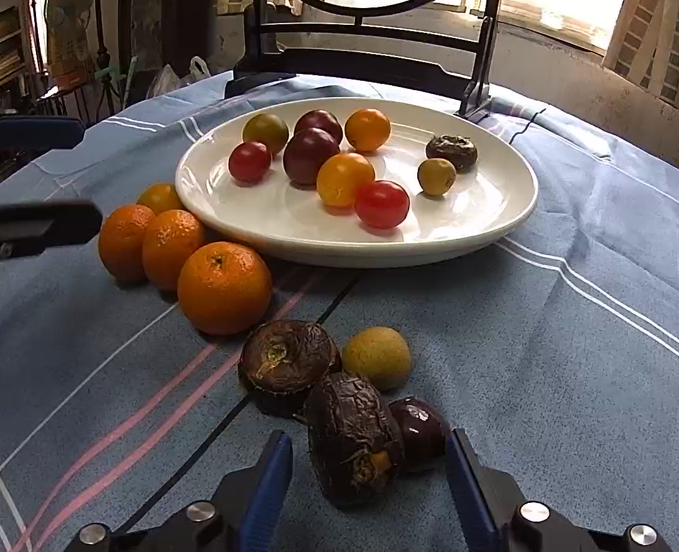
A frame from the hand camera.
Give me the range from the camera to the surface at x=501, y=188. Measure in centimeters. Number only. 26.4
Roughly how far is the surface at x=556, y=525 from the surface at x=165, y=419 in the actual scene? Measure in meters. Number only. 0.147
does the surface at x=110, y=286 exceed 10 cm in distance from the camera yes
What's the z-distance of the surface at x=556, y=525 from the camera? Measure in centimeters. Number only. 5.9
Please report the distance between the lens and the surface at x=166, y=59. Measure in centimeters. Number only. 133.1
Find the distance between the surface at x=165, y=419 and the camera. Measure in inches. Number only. 5.6
